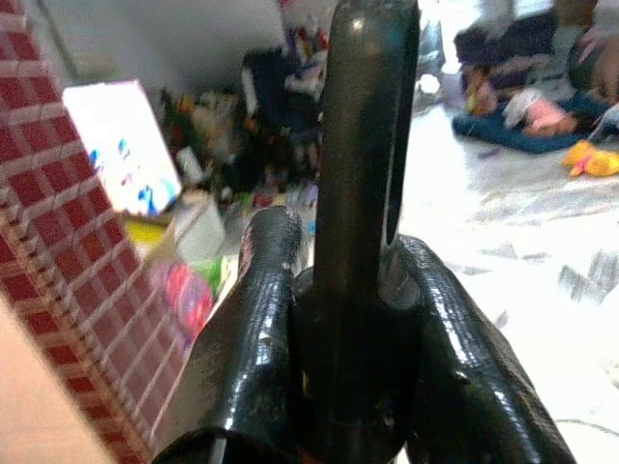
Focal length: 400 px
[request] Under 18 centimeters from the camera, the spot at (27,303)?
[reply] No.
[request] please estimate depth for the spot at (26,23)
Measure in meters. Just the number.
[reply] 0.480
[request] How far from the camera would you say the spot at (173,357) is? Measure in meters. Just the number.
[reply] 0.640
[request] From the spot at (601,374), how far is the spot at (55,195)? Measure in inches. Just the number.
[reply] 45.4
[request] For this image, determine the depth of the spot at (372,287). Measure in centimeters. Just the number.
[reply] 5.7
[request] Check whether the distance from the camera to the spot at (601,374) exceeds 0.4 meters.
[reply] Yes.
